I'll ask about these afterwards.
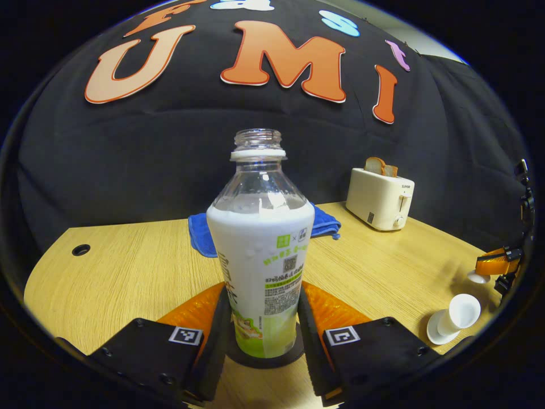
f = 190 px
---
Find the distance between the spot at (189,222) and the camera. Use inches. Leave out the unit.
15.6
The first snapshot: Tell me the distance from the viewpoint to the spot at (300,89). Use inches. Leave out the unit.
15.6
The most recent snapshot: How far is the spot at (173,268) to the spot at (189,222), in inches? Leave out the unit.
6.3
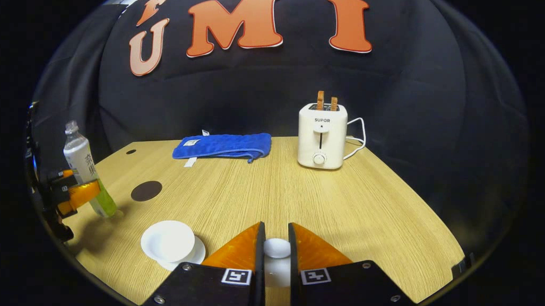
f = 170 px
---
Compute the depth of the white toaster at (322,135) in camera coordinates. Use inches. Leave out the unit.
15.6
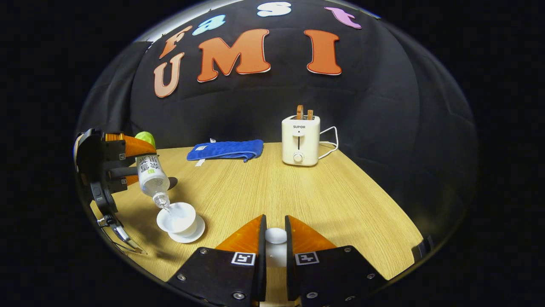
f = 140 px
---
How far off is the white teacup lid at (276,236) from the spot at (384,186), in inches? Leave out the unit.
26.4
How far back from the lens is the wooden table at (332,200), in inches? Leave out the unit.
10.8
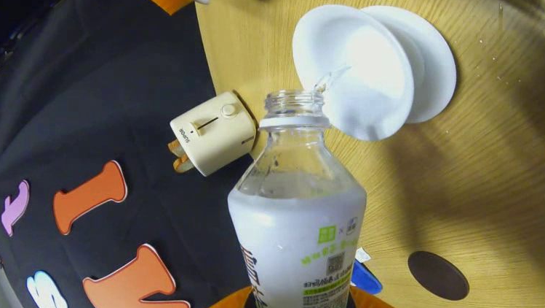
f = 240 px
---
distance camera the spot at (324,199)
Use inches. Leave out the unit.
3.0
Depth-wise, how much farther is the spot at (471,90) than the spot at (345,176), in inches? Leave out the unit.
0.9
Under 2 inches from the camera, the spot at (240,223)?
Nope.
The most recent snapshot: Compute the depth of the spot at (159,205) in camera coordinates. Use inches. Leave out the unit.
22.3
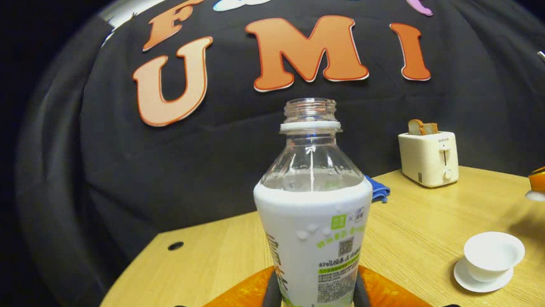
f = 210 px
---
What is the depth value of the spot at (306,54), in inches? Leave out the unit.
21.7
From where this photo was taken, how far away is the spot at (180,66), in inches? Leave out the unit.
21.3
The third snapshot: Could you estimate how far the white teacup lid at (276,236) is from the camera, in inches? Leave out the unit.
4.4
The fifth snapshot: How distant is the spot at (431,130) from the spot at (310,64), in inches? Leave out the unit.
17.2
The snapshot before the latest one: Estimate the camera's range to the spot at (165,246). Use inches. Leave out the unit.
20.4
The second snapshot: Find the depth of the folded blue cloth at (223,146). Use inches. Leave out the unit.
21.8
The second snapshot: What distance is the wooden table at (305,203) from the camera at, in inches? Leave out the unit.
12.4
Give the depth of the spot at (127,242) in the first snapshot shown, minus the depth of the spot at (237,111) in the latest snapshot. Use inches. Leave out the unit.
-10.6
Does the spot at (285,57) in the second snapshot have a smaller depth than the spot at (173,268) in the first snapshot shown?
Nope.
